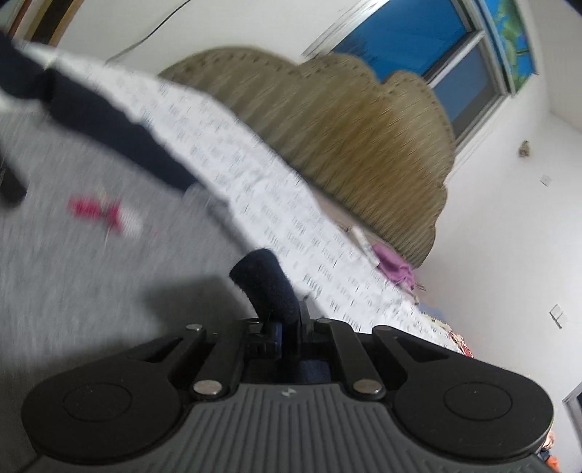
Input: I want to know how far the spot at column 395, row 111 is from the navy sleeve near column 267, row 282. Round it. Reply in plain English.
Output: Around 1.26 m, point to point.
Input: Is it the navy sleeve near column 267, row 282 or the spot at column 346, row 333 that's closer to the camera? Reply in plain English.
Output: I'd say the spot at column 346, row 333.
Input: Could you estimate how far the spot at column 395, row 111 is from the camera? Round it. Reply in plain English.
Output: 1.07 m.
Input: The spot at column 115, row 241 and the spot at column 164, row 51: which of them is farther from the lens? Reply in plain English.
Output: That's the spot at column 164, row 51.
